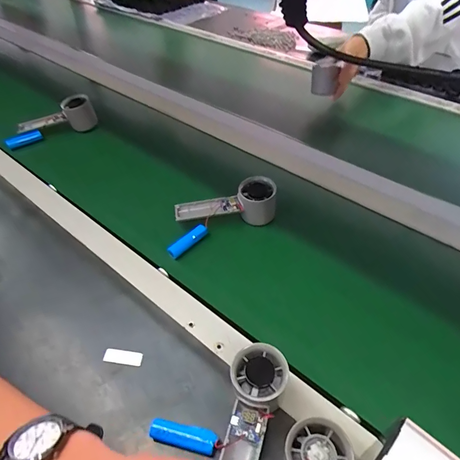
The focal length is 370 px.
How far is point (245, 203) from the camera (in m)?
0.552
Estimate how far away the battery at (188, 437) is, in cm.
37.1
